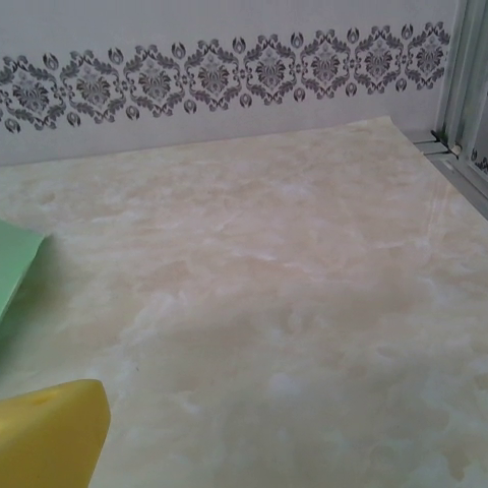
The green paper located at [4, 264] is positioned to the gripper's left.
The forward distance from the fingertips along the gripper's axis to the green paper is 17.0 cm.
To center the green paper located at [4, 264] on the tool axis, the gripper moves 20.3 cm to the left and 5.5 cm down.
